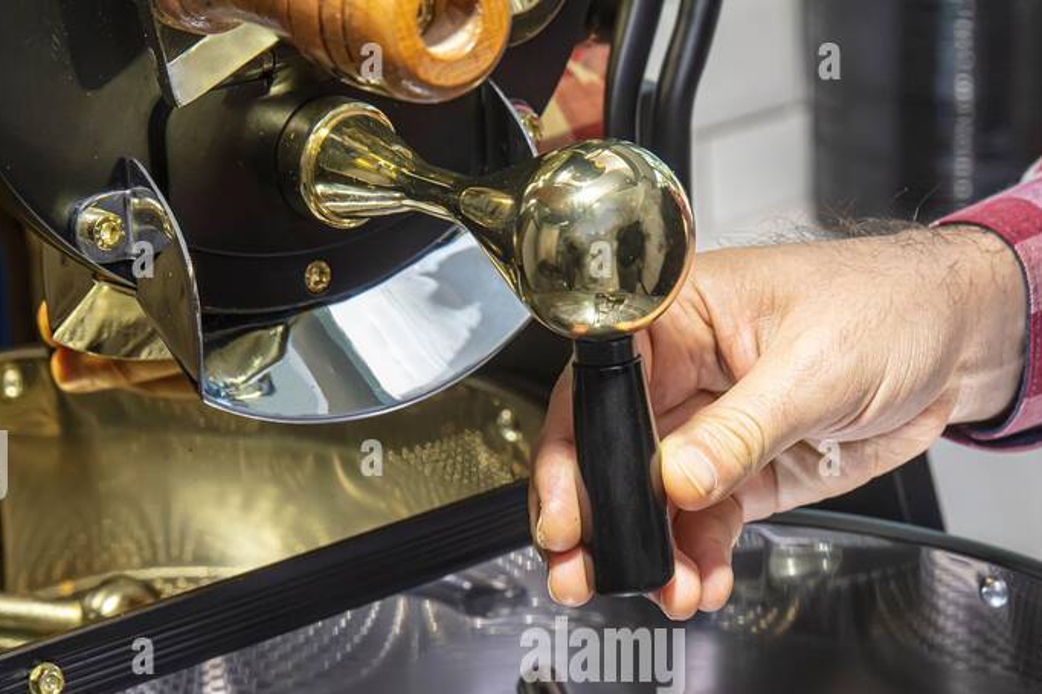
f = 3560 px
Q: How wide does the hand have to open to take the brass lever handle at x=562, y=276 (m)? Use a full sentence.
A: The real width of the brass lever handle at x=562, y=276 is roughly 0.051 m.
Q: Looking at the picture, what's the actual width of the black cylindrical grip at x=621, y=469 (m)? Use a full sentence.
A: To grasp the black cylindrical grip at x=621, y=469, the gripper must open about 0.020 m.
Q: Not the pixel distance, the real one: how far is the brass lever handle at x=562, y=276 from the black cylindrical grip at x=621, y=469 (m)? Use a full sentence.
A: The 3D distance between the brass lever handle at x=562, y=276 and the black cylindrical grip at x=621, y=469 comes to 0.072 m.
Q: What's the physical length of the black cylindrical grip at x=621, y=469 (m)? Use a full sentence.
A: The span of the black cylindrical grip at x=621, y=469 along its longest direction is 0.069 m.
